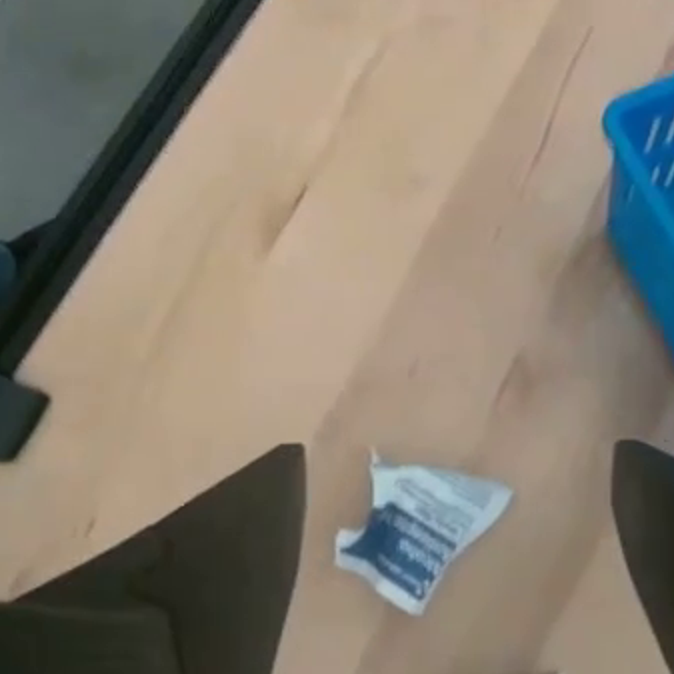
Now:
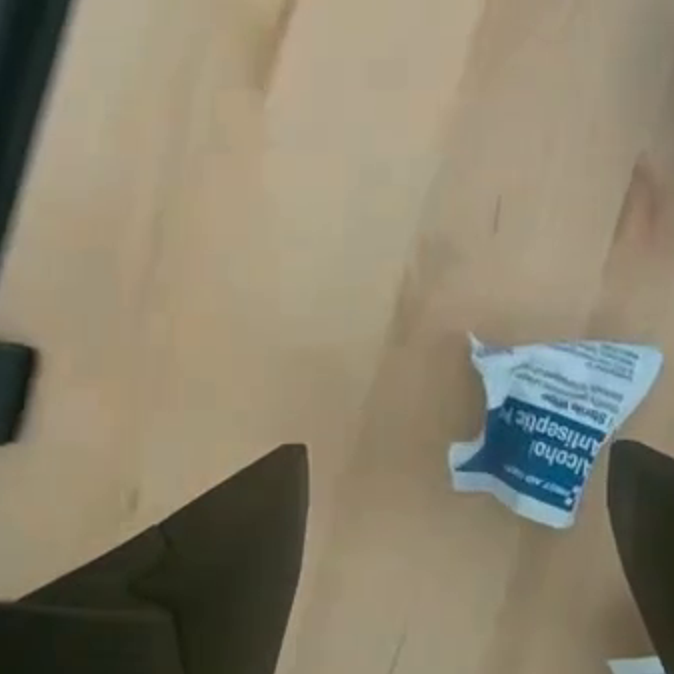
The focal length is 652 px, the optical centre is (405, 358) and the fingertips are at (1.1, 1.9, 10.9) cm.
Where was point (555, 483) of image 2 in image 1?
[411, 575]
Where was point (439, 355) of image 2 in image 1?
[347, 461]
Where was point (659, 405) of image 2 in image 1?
[502, 533]
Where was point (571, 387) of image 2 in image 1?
[437, 504]
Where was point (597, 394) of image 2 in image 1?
[455, 514]
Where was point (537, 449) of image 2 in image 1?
[403, 545]
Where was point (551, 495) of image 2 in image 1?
[406, 584]
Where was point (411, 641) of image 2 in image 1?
out of view
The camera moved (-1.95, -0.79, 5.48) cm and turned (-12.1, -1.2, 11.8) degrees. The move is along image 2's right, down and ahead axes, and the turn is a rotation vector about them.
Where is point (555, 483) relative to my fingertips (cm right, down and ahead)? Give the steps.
Match in image 1: (411, 575)
Lens distortion: small
Corrected for the turn = (411, 575) rotated by (12.1, 1.2, -11.8) degrees = (453, 424)
Parallax in x = 453 - 555 = -102 px
Pixels from centre = 453 - 405 = 48 px
Depth = (focal length * move right - pixels from centre * move ahead) / parallax = (652 * (-1.95) - 48 * 5.48) / (-102) = (-1271.4 - 263.04) / (-102) = -1534.44 / (-102) = 15.0 cm
Right of the camera = (x - centre x) * depth / focal length = (555 - 405) * 15.0 / 652 = 3.5 cm
Down from the camera = (y - centre y) * depth / focal length = (483 - 358) * 15.0 / 652 = 2.9 cm
From the fingertips = (right, down, depth) - fingertips = (3.5, 2.9, 15.0) - (1.1, 1.9, 10.9) = (2.4, 1.0, 4.1) cm
Would closing now pinch that exact spot? no
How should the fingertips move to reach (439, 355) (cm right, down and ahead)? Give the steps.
Match in image 1: (347, 461)
Lens distortion: small
Corrected for the turn = (347, 461) rotated by (12.1, 1.2, -11.8) degrees = (369, 331)
Parallax in x = 369 - 439 = -70 px
Pixels from centre = 369 - 405 = -36 px
Depth = (focal length * move right - pixels from centre * move ahead) / parallax = (652 * (-1.95) - (-36) * 5.48) / (-70) = (-1271.4 - (-197.28)) / (-70) = -1074.12 / (-70) = 15.3 cm
Right of the camera = (x - centre x) * depth / focal length = (439 - 405) * 15.3 / 652 = 0.8 cm
Down from the camera = (y - centre y) * depth / focal length = (355 - 358) * 15.3 / 652 = -0.1 cm
From the fingertips = (right, down, depth) - fingertips = (0.8, -0.1, 15.3) - (1.1, 1.9, 10.9) = (-0.3, -2.0, 4.4) cm
Would closing now pinch that exact spot? no
